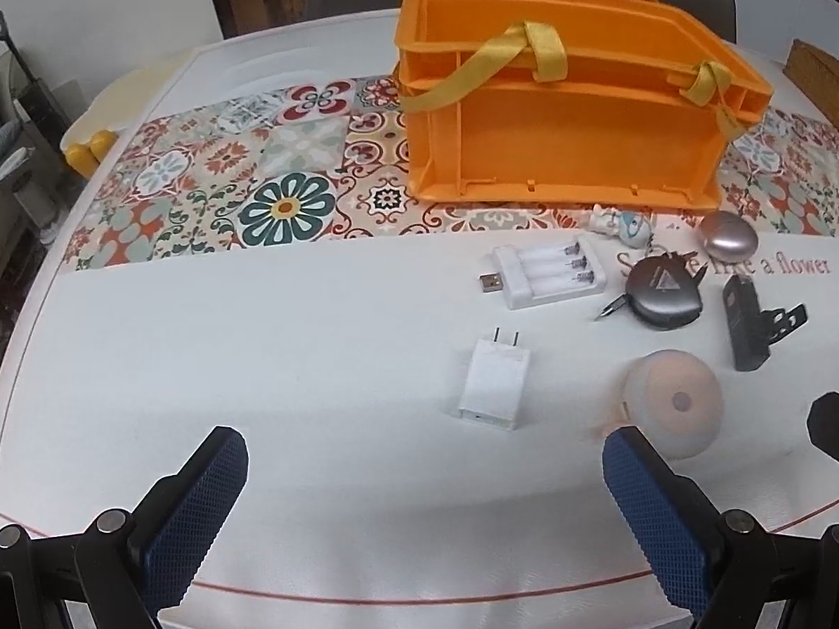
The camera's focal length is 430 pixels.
- Along the viewing direction, how far away is the white charger at pixel (498,368) (m)?
- The z-distance from the camera to the white charger at pixel (498,368) is 0.251 metres.
- If you measured the white charger at pixel (498,368) with a tape, what would you get along its longest side (m)?
- Measured along its longest side, the white charger at pixel (498,368) is about 0.050 metres.
- Judging by the image, how wide do you think the white charger at pixel (498,368) is (m)?
- The breadth of the white charger at pixel (498,368) is about 0.034 metres.
- The orange crate — depth (m)?
- From the lens, the orange crate is about 0.292 metres away.
